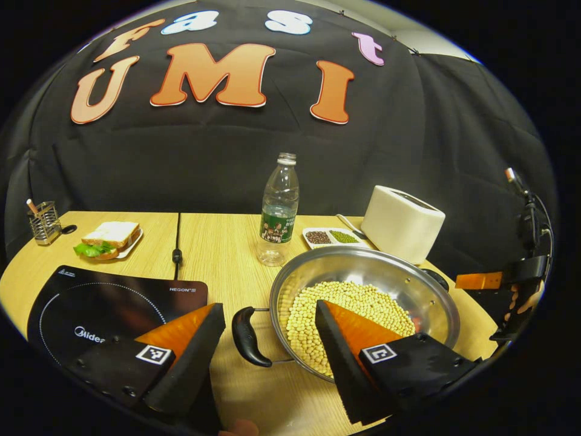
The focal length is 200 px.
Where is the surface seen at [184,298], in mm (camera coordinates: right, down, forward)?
(-113, 101, 171)

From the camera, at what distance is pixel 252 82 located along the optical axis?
42.8 cm

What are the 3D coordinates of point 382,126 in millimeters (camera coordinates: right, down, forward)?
(387, -416, 639)

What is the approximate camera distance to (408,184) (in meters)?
0.81

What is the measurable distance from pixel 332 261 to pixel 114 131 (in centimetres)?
70.3

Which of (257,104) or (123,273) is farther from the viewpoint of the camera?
(257,104)

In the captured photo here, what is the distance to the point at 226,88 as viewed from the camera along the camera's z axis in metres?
0.41

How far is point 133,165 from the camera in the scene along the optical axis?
0.42m

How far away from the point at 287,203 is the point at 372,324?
0.22 m

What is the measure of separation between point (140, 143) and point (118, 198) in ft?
0.72

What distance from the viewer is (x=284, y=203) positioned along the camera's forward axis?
28.0cm

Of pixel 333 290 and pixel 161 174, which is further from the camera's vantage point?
pixel 161 174

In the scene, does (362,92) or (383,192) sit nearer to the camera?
(383,192)

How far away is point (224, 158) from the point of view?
0.52 m

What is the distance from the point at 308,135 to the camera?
577 millimetres

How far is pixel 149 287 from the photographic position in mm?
165

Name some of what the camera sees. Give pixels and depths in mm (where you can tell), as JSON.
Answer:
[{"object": "steel pot", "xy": [411, 284], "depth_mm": 254}, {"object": "white toaster", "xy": [401, 220], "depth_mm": 380}, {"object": "wire holder", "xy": [44, 221]}, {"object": "black induction cooktop", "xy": [108, 308]}, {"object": "plate", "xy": [129, 247], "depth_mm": 271}, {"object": "black cable", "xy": [177, 254]}]

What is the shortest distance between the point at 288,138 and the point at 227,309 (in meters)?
0.55
